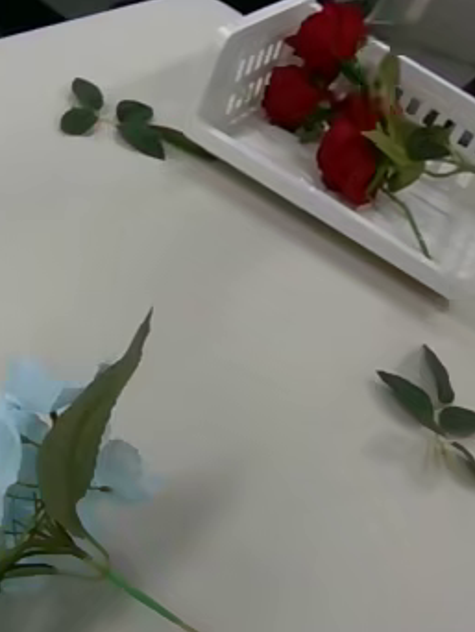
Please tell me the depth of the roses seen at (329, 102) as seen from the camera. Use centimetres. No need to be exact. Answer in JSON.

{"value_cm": 82}

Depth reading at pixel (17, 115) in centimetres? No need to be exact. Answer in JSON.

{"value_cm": 70}

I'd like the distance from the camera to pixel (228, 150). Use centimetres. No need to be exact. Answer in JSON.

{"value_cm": 72}

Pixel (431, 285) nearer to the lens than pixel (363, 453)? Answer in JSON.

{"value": false}

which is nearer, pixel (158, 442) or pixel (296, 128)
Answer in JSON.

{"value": "pixel (158, 442)"}

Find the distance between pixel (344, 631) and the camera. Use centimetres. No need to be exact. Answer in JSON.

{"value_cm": 43}

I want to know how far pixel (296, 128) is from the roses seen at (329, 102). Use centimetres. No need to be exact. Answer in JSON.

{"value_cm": 5}

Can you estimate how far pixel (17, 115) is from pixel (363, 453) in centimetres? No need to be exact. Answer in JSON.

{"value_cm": 45}

